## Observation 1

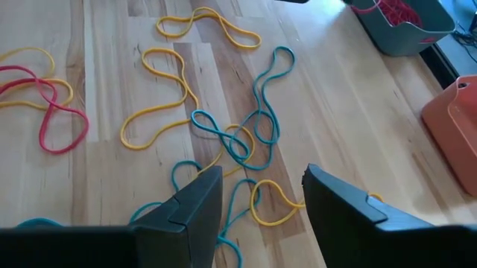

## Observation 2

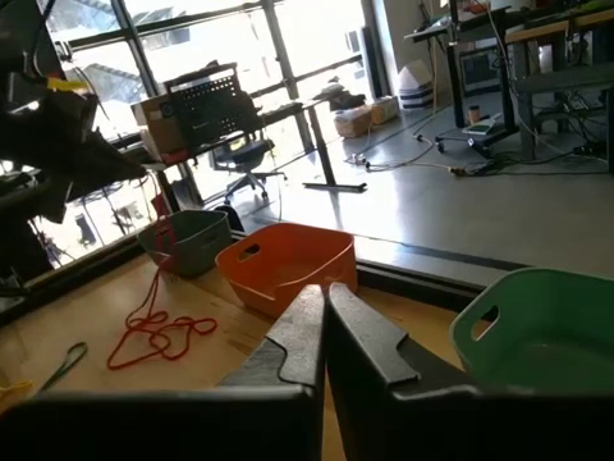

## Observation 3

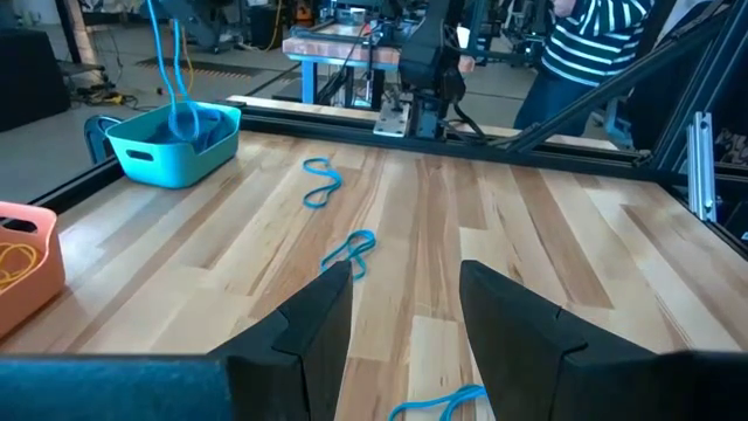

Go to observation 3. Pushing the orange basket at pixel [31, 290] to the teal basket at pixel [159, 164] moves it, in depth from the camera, farther
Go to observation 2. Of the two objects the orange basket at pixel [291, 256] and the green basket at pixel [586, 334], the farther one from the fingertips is the orange basket.
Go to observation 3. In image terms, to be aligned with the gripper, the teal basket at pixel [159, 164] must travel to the right.
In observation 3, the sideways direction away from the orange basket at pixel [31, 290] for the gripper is right.
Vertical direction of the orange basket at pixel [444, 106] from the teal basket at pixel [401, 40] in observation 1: down
